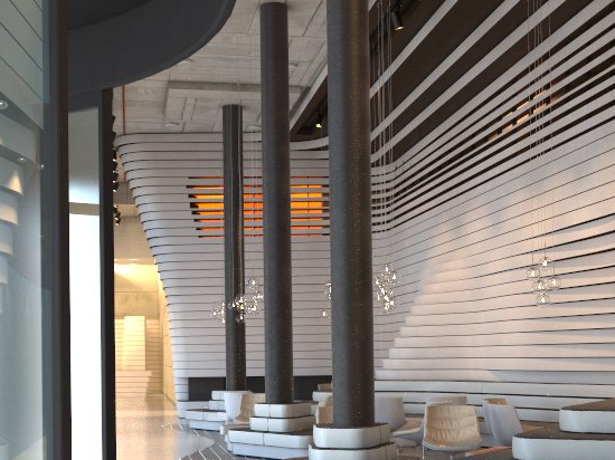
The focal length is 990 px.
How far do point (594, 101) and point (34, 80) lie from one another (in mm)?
10521

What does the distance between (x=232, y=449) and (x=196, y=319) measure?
7.98 meters

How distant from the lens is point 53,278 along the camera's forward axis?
1871 mm

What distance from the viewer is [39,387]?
5.99ft

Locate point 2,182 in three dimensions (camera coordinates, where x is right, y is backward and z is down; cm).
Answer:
(-55, -181, -8)

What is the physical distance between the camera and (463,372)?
1536cm

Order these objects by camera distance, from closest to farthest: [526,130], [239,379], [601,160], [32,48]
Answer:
[32,48]
[601,160]
[526,130]
[239,379]

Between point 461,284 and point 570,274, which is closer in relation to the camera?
point 570,274

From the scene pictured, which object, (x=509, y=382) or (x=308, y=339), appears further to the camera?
(x=308, y=339)

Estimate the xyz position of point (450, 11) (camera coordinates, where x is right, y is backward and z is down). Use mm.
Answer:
(1852, -13122, -2810)

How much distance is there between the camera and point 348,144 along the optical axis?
28.7ft

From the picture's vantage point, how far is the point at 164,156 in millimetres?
21465

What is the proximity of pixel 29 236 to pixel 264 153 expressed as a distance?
37.5 feet

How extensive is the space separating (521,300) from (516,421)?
10.8 ft

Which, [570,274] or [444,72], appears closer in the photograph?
[570,274]

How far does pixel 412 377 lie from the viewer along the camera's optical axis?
1592cm

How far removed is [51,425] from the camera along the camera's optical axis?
1.84 meters

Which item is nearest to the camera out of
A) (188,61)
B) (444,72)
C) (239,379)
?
(444,72)

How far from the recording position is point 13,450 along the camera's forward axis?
177cm

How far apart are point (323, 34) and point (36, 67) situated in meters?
13.1

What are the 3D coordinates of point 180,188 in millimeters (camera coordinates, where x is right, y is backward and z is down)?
(-2724, -21498, -880)

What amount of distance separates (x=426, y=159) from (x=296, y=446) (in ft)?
26.2

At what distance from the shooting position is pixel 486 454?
7390mm
